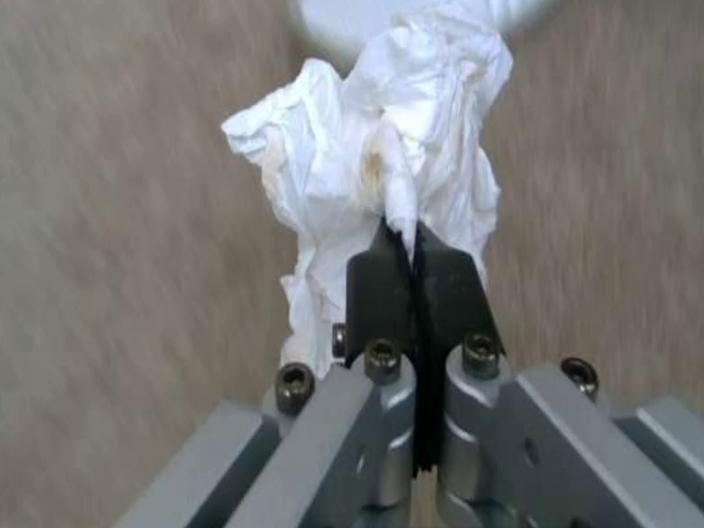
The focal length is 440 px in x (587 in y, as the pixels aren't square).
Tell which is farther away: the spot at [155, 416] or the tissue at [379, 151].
the spot at [155, 416]

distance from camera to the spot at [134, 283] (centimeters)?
21.9 centimeters

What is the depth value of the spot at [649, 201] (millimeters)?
247 millimeters

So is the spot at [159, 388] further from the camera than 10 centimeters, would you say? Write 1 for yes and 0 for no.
1

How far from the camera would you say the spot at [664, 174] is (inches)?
10.1 inches

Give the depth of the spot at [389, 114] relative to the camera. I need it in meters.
0.148 meters

